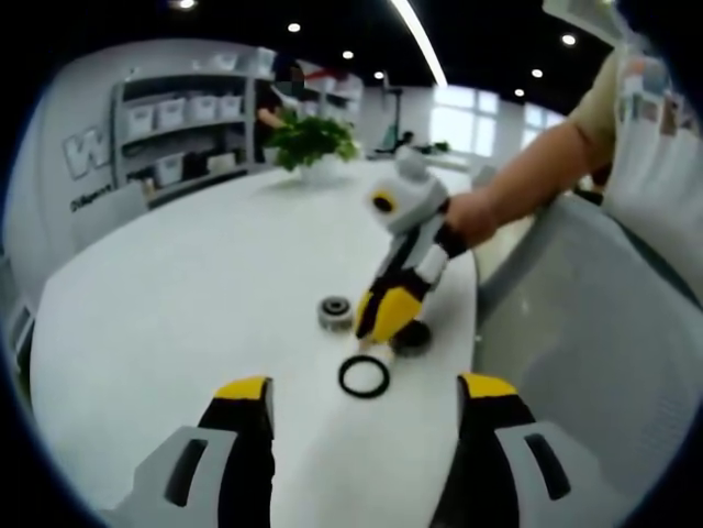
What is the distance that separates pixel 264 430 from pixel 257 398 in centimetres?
1.4

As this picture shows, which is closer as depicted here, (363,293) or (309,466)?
(309,466)

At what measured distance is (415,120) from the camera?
4.235 metres

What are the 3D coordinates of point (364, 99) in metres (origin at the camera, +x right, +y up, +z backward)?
(0.092, 3.799, -4.212)

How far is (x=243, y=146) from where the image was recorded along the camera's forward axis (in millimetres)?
2449

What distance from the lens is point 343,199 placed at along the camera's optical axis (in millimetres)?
685

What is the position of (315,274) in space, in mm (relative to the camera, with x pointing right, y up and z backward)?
(-66, -7, -344)

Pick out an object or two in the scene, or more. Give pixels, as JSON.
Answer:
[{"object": "ring", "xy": [363, 377]}]

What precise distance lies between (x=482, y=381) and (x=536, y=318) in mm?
186

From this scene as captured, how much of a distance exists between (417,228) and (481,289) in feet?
0.568

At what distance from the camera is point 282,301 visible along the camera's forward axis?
288 mm

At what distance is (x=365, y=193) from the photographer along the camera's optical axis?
77.3 cm

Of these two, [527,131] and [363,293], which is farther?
[527,131]

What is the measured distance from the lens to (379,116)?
428.4 cm

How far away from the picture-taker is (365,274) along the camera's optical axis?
1.144ft

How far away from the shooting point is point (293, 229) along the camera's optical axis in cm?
48.6

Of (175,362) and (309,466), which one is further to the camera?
(175,362)

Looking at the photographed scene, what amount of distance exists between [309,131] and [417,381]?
0.824 meters
